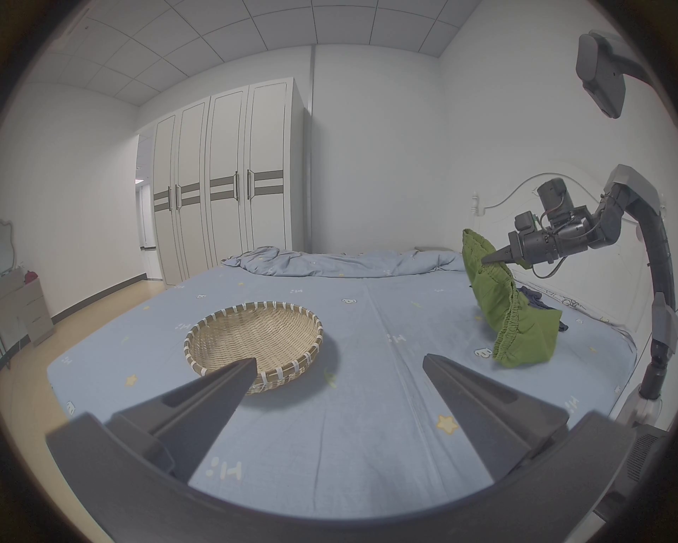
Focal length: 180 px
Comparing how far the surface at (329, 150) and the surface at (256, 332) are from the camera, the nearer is the surface at (256, 332).
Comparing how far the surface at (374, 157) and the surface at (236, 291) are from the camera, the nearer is the surface at (236, 291).
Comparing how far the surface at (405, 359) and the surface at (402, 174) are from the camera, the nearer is the surface at (405, 359).
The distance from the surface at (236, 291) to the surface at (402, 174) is 1.84 meters.
